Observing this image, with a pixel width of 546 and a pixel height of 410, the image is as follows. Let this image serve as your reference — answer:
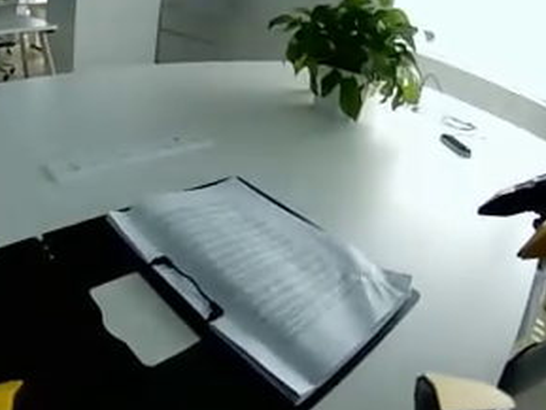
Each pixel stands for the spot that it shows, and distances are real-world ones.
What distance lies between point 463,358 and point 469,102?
224.0cm

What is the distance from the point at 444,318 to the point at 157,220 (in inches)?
13.59

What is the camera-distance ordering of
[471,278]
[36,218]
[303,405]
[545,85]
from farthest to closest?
[545,85]
[471,278]
[36,218]
[303,405]

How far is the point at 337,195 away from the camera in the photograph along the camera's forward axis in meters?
0.611

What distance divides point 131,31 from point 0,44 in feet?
5.382

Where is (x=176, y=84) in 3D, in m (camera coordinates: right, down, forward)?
(-0.254, -0.327, 1.015)

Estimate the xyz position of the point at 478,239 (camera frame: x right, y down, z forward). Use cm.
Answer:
(33.7, 5.4, 58.6)

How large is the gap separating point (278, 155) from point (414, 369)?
45.7 centimetres

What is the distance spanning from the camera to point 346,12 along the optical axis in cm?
86.9

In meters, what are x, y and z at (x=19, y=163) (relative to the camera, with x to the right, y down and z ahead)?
(-0.379, -0.064, 0.510)

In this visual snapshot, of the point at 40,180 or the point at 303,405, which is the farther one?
the point at 40,180

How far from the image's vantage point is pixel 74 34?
2.383 m

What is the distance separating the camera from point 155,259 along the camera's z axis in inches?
15.26

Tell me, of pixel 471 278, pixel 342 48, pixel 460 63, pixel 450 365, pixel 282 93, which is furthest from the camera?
pixel 460 63

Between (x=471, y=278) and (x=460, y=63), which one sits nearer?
(x=471, y=278)

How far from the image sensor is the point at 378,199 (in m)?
0.631

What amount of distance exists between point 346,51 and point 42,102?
2.298 feet

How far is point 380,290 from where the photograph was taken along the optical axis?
405 millimetres

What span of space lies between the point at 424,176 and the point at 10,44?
156.60 inches

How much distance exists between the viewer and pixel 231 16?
3.093 m

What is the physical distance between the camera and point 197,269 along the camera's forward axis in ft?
1.265

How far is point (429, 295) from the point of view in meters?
0.438

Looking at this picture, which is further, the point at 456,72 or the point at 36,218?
the point at 456,72
